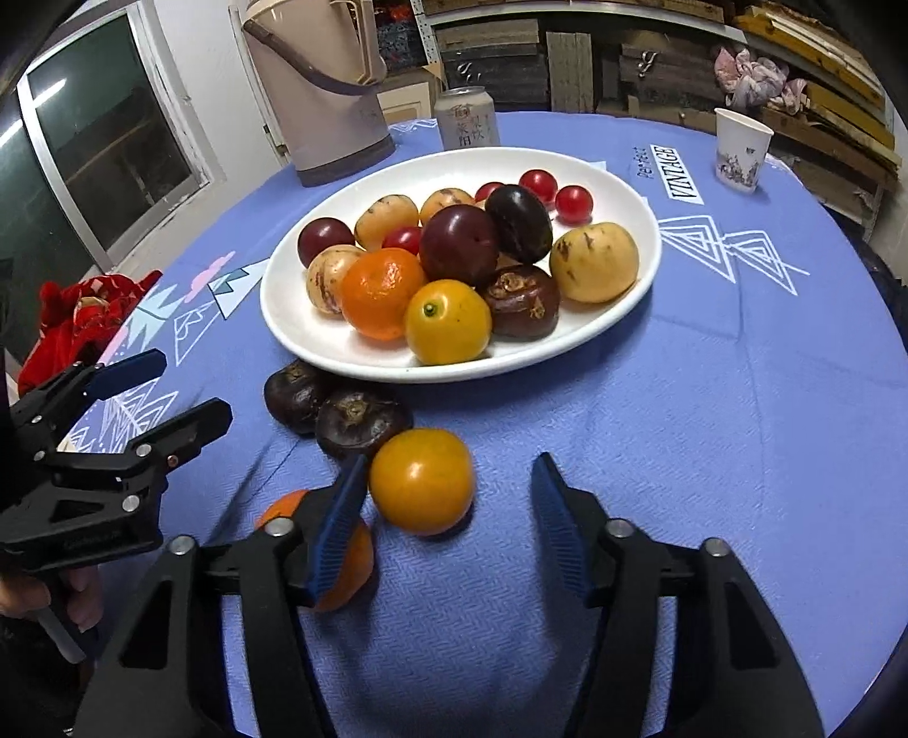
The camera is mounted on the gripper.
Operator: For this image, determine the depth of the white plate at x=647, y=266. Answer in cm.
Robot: around 14.3cm
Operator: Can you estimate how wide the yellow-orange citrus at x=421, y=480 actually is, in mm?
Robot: around 37mm
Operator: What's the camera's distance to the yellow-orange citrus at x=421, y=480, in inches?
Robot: around 4.2in
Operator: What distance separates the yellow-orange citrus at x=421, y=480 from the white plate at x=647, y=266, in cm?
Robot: around 14.0cm
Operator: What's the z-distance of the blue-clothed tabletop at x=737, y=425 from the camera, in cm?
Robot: around 11.8cm
